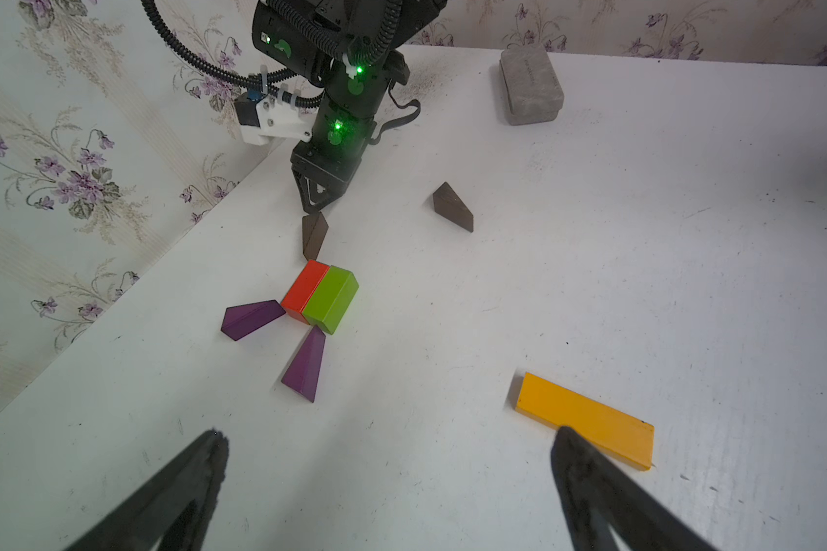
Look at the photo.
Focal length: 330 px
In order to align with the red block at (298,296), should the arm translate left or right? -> left
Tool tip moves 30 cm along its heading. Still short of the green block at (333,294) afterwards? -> no
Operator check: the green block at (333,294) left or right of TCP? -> left
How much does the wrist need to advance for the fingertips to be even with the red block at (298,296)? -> 9.3 in
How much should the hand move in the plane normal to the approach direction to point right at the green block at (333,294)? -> left by 2.2 in, down by 3.9 in
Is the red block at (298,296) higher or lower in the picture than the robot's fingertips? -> higher
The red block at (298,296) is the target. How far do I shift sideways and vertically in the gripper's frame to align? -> left by 3.8 in, down by 4.1 in
